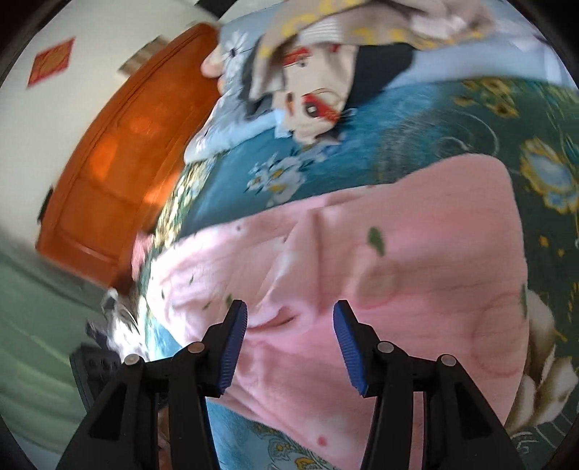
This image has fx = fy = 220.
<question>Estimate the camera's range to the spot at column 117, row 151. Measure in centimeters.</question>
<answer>74.2</answer>
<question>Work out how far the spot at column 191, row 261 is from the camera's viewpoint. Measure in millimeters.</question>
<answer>393</answer>
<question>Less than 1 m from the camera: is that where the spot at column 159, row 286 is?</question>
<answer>Yes</answer>
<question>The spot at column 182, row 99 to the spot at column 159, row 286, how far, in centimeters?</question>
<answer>100.9</answer>
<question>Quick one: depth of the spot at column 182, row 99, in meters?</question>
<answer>0.882</answer>
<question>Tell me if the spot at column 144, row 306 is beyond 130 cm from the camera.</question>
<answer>No</answer>
